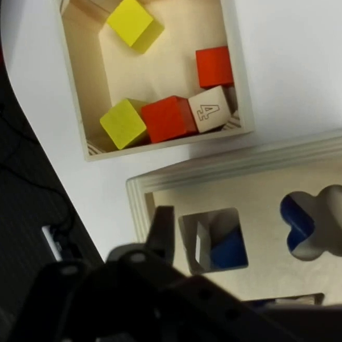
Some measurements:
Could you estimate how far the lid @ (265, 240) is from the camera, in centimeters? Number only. 20.6
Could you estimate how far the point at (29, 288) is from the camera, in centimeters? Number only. 138.5
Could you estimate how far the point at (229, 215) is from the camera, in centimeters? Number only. 33.3
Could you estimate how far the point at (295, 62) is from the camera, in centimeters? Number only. 31.1
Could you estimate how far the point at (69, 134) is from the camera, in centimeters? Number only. 38.5
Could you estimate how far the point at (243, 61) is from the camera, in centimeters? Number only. 30.9
